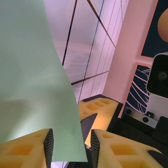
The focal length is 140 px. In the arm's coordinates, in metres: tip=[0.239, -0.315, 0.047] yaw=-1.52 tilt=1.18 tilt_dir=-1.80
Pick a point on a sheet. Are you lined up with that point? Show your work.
Sheet: at (4, 70)
Where the gripper would land, going straight down: (27, 117)
Gap right in the picture ≈ -0.004 m
Gap up in the picture ≈ 0.045 m
Picture right, in the arm's axes = (cos(yaw), sin(yaw)) = (cos(-1.52), sin(-1.52)) = (0.051, -0.999)
Picture up, in the arm's axes = (-sin(yaw), cos(yaw)) = (0.999, 0.051)
Move = gap right · picture right + gap up · picture up = -0.004 · (0.051, -0.999) + 0.045 · (0.999, 0.051) = (0.045, 0.006) m
New position = tip + move = (0.239, -0.315) + (0.045, 0.006) = (0.284, -0.309) m
Length of the move = √(0.045² + 0.006²) = 0.045 m
Lined up (within 0.02 m)? 0.045 ≥ 0.02, so no
